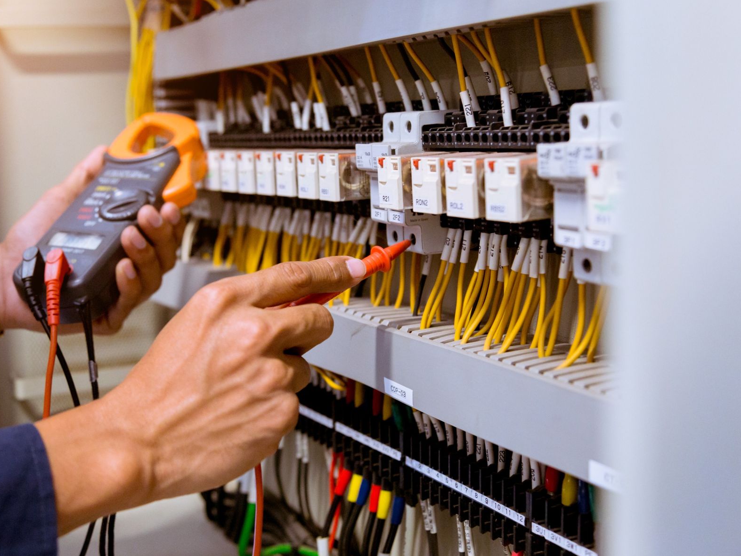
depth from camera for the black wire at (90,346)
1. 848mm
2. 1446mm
1
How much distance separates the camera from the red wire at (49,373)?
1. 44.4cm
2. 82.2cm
2
